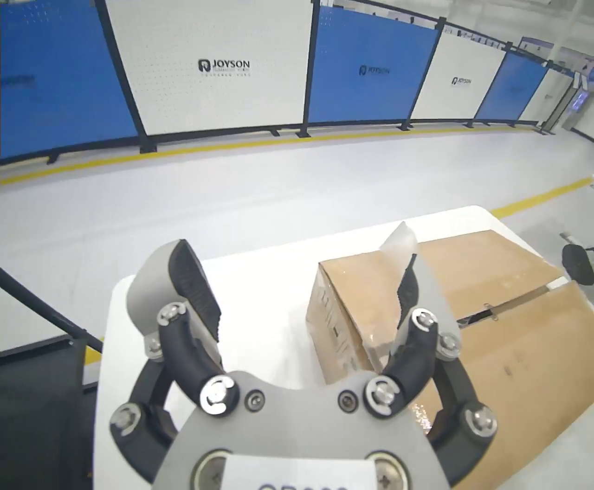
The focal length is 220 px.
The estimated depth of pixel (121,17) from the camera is 49.8in.
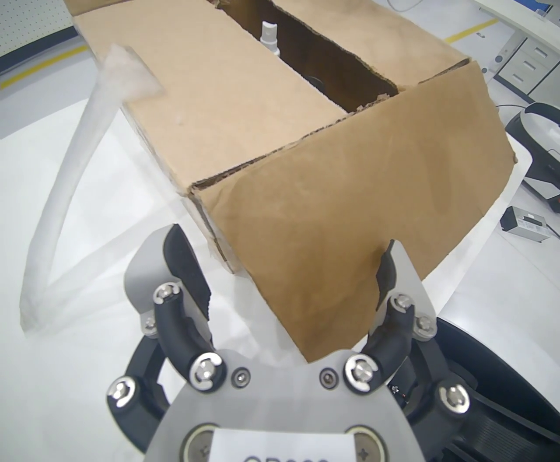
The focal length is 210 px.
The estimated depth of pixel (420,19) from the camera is 94.1in.
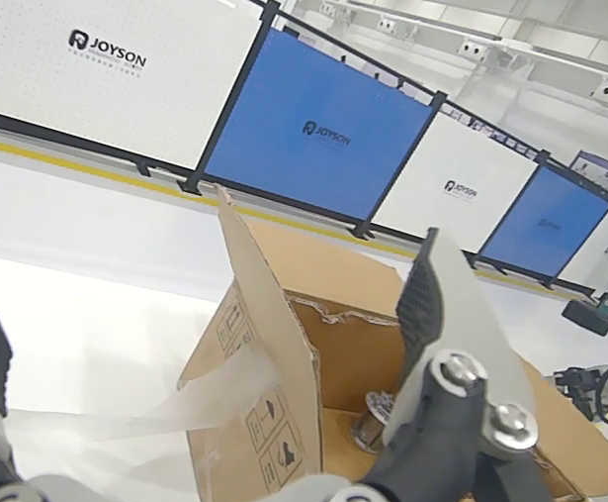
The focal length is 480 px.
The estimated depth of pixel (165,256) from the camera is 81.3in.
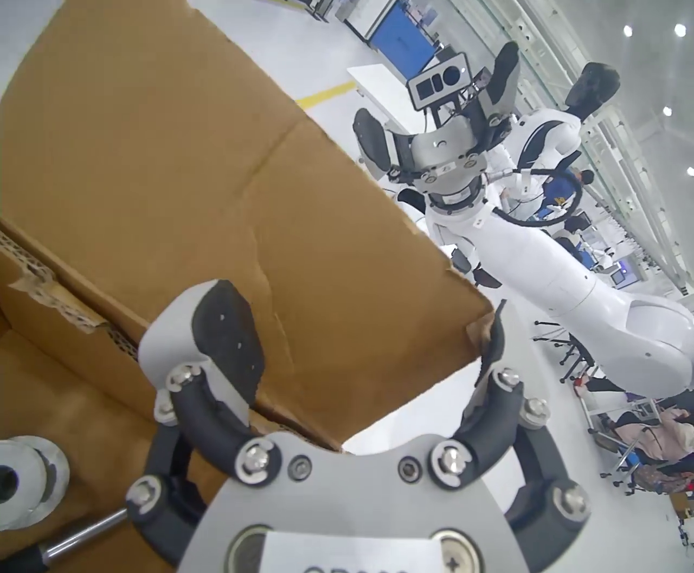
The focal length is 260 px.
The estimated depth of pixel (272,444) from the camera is 2.4in.
